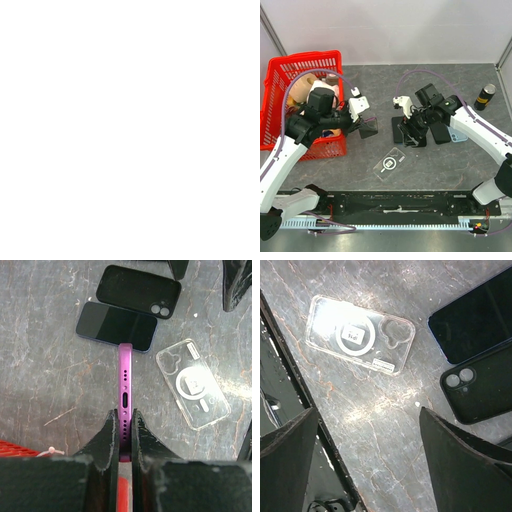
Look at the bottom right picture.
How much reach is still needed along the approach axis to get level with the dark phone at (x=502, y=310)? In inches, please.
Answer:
Around 5.7 in to go.
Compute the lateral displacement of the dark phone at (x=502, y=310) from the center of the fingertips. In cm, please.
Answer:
Looks like 15.1 cm to the right.
